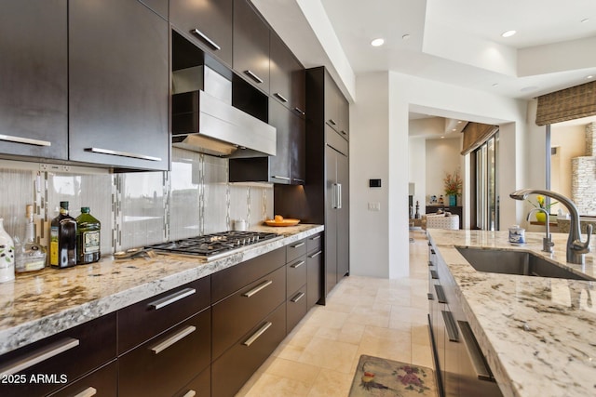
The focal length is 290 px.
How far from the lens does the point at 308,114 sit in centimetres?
327

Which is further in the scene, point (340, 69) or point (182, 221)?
point (340, 69)

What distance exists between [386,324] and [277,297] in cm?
117

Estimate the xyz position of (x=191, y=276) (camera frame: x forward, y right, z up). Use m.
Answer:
(1.25, -0.46, -0.33)

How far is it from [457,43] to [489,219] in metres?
4.54

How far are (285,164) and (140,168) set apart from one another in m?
1.53

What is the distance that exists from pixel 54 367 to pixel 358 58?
13.2ft

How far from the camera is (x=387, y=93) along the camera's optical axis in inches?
163

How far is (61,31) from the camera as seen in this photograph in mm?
1021

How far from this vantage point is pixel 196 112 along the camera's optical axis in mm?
1568

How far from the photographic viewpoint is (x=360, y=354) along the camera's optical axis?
7.06 ft

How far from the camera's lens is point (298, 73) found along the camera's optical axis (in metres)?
3.06

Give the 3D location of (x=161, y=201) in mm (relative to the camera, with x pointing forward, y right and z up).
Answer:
(1888, -881, -18)

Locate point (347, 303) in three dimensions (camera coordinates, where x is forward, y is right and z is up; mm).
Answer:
(3178, 542, -1144)

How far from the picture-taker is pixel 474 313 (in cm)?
69

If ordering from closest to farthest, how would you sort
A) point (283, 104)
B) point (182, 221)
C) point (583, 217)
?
point (182, 221) < point (283, 104) < point (583, 217)

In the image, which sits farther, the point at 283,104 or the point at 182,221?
the point at 283,104

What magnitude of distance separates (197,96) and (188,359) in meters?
1.28

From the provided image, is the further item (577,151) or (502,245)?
(577,151)

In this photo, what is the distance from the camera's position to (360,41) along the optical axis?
133 inches

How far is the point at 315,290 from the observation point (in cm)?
296

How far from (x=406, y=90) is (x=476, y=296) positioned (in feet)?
13.4

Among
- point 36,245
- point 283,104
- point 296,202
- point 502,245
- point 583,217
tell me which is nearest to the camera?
point 36,245
